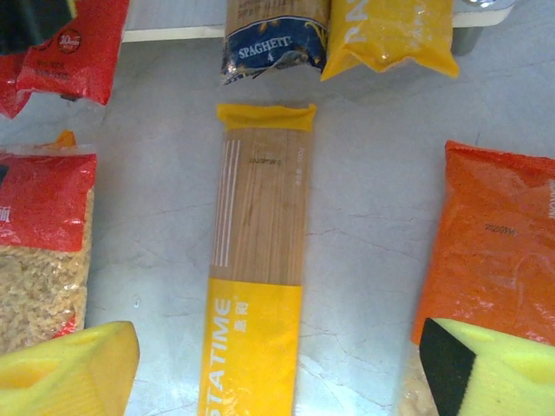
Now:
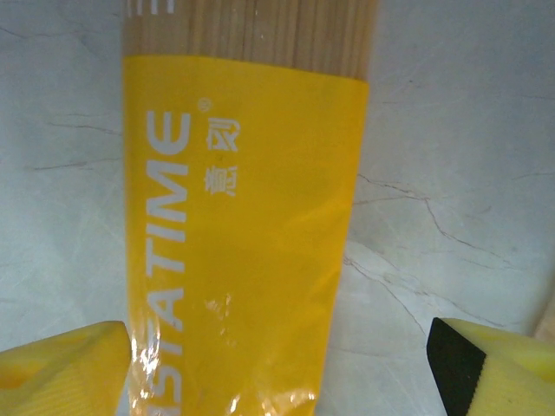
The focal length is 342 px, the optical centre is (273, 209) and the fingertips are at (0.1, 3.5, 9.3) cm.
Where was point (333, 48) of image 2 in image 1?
[283, 274]
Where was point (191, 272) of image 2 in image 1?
[227, 363]
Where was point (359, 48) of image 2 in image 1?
[294, 273]
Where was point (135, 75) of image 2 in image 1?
[212, 285]
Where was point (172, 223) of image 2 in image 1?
[221, 342]
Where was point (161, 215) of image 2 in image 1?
[217, 338]
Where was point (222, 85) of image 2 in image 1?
[242, 290]
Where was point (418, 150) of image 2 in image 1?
[329, 311]
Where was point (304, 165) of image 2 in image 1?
[273, 319]
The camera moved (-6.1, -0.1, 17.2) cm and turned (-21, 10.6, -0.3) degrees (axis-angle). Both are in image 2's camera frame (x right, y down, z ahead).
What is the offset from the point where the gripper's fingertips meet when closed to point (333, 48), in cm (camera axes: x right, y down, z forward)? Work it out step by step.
In image 1: (283, 274)
Lens distortion: small
With the camera's turn undone = (283, 274) rotated by (21, -10.6, 0.3) degrees = (219, 147)
Shift in x = 219 - 333 = -114 px
Pixels from centre = 219 - 273 = -54 px
Depth = (focal length * move right - pixels from centre * move ahead) / shift = (342 * (-6.1) - (-54) * 17.2) / (-114) = (-2086.2 - (-928.8)) / (-114) = -1157.4 / (-114) = 10.2 cm
Right of the camera = (x - centre x) * depth / focal length = (333 - 273) * 10.2 / 342 = 1.8 cm
Down from the camera = (y - centre y) * depth / focal length = (48 - 209) * 10.2 / 342 = -4.8 cm
From the fingertips = (right, down, depth) - fingertips = (1.8, -4.8, 10.2) - (0.1, 3.5, 9.3) = (1.7, -8.3, 0.9) cm
Would closing now pinch that exact spot? no
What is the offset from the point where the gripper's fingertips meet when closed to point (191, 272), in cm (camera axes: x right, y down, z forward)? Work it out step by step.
In image 1: (227, 363)
Lens distortion: small
With the camera's turn undone = (227, 363) rotated by (21, -10.6, 0.3) degrees = (166, 231)
Shift in y = 231 - 272 = -41 px
Pixels from centre = 231 - 209 = 22 px
Depth = (focal length * move down - pixels from centre * move ahead) / shift = (342 * (-0.1) - 22 * 17.2) / (-41) = (-34.2 - 378.4) / (-41) = -412.6 / (-41) = 10.1 cm
Right of the camera = (x - centre x) * depth / focal length = (191 - 273) * 10.1 / 342 = -2.4 cm
Down from the camera = (y - centre y) * depth / focal length = (272 - 209) * 10.1 / 342 = 1.9 cm
From the fingertips = (right, down, depth) - fingertips = (-2.4, 1.9, 10.1) - (0.1, 3.5, 9.3) = (-2.5, -1.6, 0.8) cm
Would closing now pinch that exact spot? maybe
